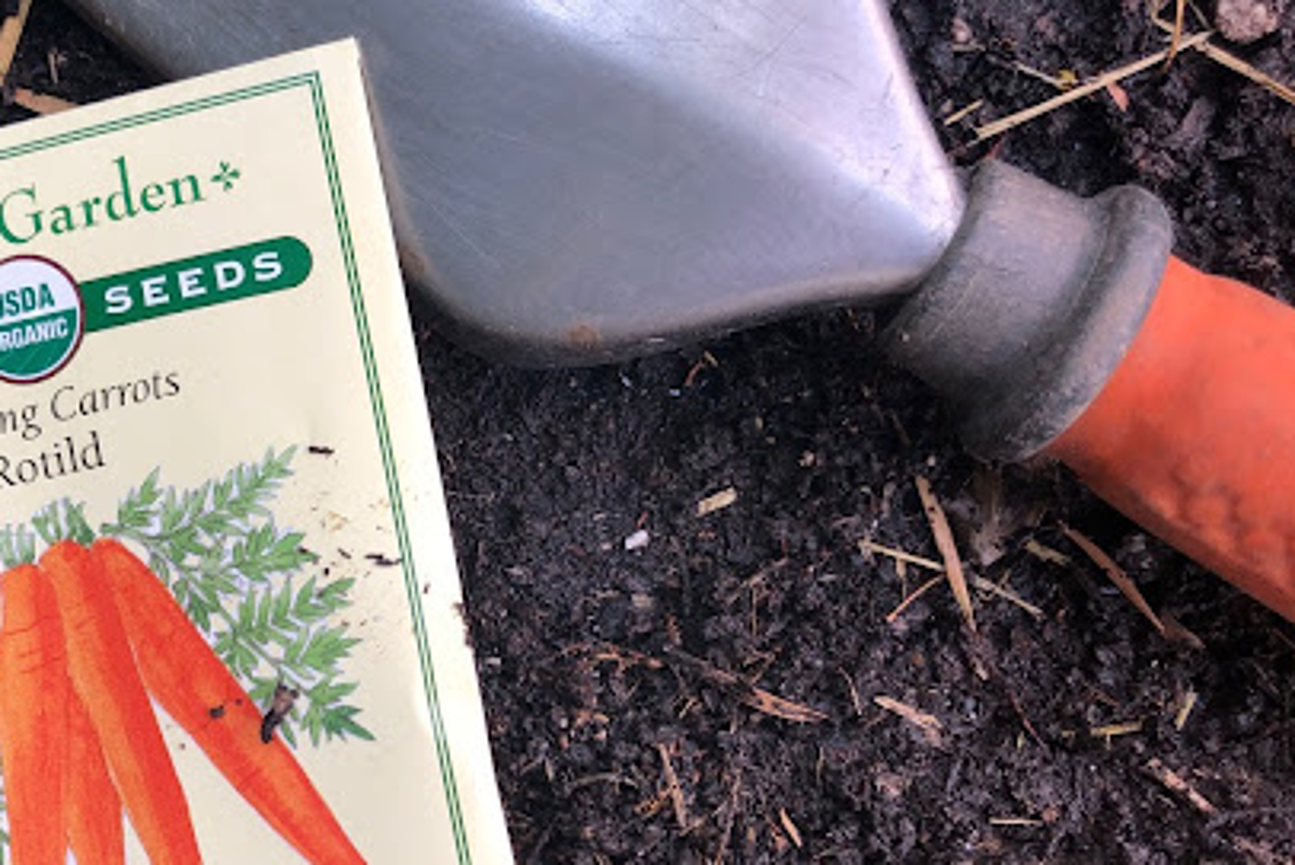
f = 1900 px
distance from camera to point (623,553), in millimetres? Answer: approximately 214 mm
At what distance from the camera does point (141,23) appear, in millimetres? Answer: approximately 199 mm
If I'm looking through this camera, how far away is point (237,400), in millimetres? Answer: approximately 205 mm
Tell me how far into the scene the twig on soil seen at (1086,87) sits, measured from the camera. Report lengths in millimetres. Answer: approximately 212 mm
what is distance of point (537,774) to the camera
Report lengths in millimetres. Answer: approximately 212 mm
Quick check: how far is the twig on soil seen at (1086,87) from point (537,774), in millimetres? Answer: approximately 98 mm
